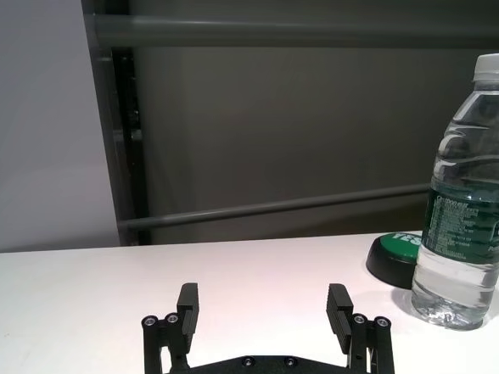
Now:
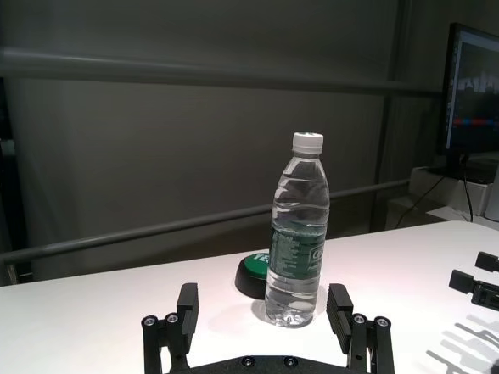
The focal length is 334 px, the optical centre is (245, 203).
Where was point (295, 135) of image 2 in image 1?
[481, 57]
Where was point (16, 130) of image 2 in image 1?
[142, 106]
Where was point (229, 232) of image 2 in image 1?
[344, 219]
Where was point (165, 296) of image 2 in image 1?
[283, 272]
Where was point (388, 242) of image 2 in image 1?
out of view
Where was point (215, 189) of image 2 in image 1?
[331, 170]
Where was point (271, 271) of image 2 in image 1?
[428, 250]
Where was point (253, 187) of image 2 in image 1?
[374, 169]
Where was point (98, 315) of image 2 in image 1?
[211, 283]
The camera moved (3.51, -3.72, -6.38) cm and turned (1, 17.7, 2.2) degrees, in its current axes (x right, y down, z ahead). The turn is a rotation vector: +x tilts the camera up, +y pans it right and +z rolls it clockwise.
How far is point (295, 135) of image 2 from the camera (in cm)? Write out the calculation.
In image 1: (481, 57)
Lens distortion: small
With the camera's turn undone = (481, 57) rotated by (-1, -17.7, -2.2) degrees = (345, 78)
Disparity in y = 78 - 135 = -57 px
Pixels from centre = 78 - 203 = -125 px
Depth = (focal length * move down - pixels from centre * move ahead) / disparity = (334 * (-3.72) - (-125) * (-6.38)) / (-57) = (-1242.48 - 797.5) / (-57) = -2039.98 / (-57) = 35.8 cm
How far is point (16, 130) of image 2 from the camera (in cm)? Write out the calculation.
In image 1: (142, 106)
Lens distortion: small
With the camera's turn undone = (142, 106) rotated by (-1, -17.7, -2.2) degrees = (9, 104)
Disparity in y = 104 - 130 = -26 px
Pixels from centre = 104 - 203 = -99 px
Depth = (focal length * move down - pixels from centre * move ahead) / disparity = (334 * (-3.72) - (-99) * (-6.38)) / (-26) = (-1242.48 - 631.62) / (-26) = -1874.1 / (-26) = 72.1 cm
